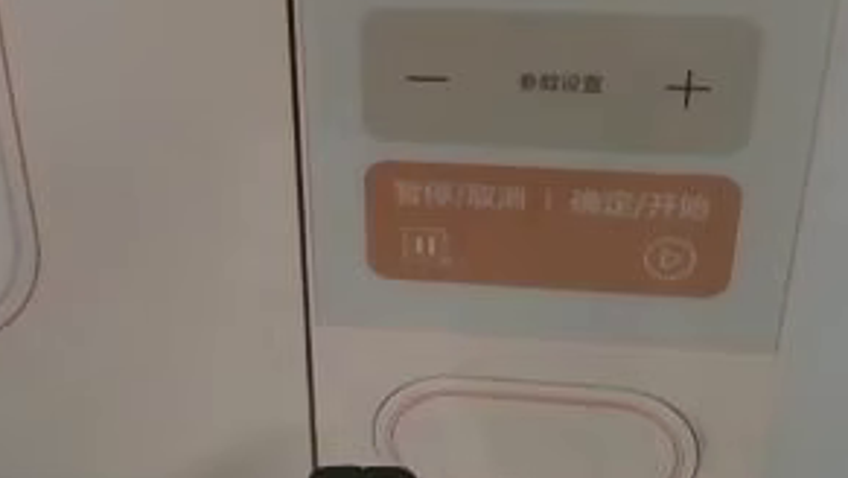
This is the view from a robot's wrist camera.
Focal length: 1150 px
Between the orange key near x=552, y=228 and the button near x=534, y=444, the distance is five centimetres.
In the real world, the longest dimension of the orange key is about six centimetres.
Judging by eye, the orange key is eighteen centimetres from the camera.
